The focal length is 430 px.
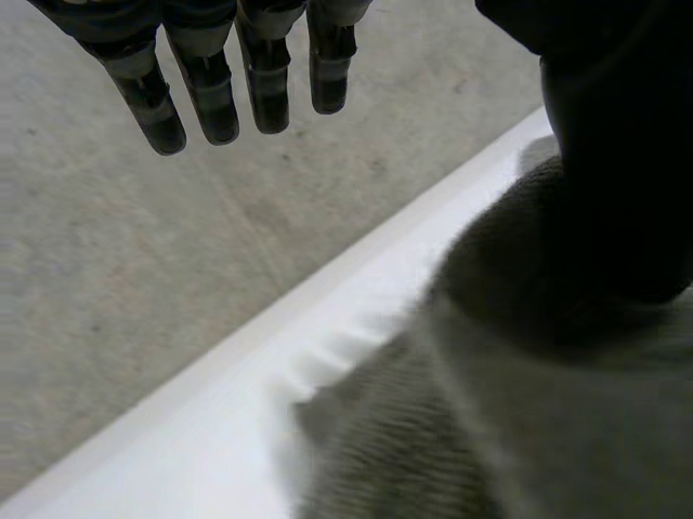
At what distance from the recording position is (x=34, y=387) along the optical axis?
18.13 inches

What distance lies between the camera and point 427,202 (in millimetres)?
575

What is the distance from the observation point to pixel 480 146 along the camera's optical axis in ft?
2.28

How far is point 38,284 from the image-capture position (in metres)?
0.47

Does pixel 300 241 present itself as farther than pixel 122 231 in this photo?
Yes

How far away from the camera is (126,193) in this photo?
0.50 m

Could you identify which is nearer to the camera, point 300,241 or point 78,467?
point 78,467

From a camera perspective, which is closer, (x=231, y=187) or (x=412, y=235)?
(x=412, y=235)

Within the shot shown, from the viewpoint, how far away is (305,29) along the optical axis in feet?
1.94

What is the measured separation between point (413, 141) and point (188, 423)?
0.51 metres

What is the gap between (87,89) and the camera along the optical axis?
48.8 centimetres

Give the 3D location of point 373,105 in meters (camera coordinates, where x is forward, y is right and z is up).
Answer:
(0.626, 0.038, 0.233)

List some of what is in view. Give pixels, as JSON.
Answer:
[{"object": "towel", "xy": [519, 434]}]

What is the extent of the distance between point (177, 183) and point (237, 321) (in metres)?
0.19

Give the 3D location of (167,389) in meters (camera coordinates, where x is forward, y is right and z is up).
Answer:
(0.468, -0.199, -0.141)

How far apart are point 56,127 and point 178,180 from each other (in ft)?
0.45

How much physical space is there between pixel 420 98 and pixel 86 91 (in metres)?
0.45

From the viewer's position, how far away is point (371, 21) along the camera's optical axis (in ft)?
2.07
